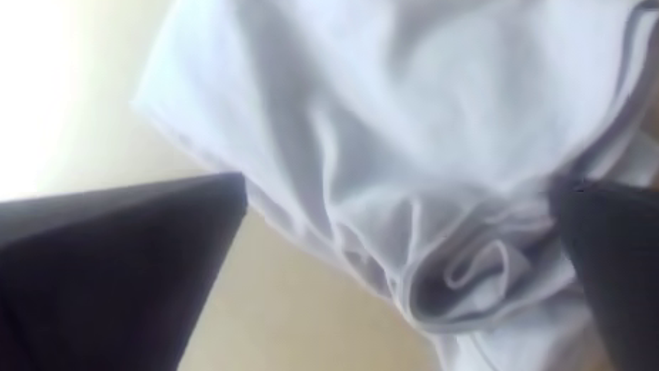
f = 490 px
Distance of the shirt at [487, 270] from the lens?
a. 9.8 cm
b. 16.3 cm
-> b. 16.3 cm
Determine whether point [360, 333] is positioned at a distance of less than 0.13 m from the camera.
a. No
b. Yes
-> a. No
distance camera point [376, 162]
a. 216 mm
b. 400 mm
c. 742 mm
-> a. 216 mm
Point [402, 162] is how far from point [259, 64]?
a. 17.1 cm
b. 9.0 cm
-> b. 9.0 cm
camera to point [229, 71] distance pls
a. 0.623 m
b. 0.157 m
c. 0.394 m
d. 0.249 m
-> d. 0.249 m
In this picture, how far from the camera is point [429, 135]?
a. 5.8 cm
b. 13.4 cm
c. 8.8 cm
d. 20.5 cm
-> d. 20.5 cm
